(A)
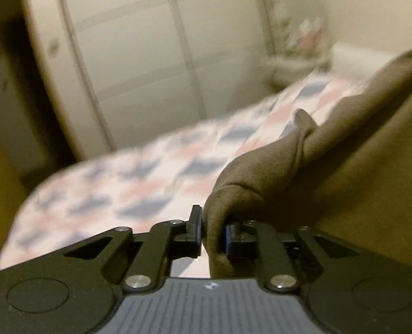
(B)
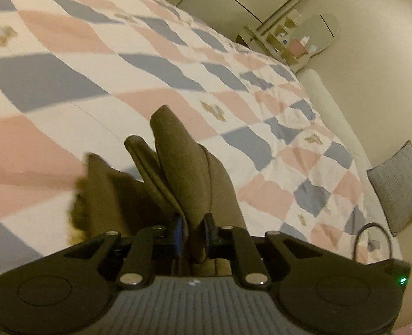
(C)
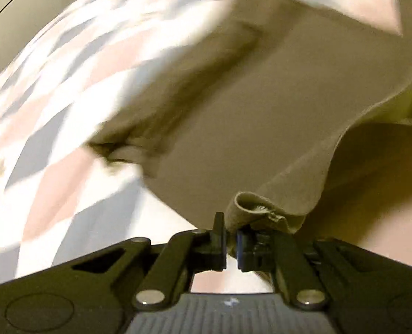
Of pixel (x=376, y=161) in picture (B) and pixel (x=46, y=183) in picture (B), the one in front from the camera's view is pixel (x=46, y=183) in picture (B).
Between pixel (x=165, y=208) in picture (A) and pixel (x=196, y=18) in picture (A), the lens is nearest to pixel (x=165, y=208) in picture (A).
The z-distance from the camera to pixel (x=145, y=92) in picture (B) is 0.4 meters.
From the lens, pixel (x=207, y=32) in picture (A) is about 1.9 meters away.
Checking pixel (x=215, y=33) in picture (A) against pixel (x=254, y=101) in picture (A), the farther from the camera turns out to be pixel (x=254, y=101) in picture (A).
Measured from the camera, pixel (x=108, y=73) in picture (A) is 1.8 meters away.
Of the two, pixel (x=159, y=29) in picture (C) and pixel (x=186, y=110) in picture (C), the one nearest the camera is pixel (x=186, y=110) in picture (C).
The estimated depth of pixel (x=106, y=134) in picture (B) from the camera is 0.3 meters.
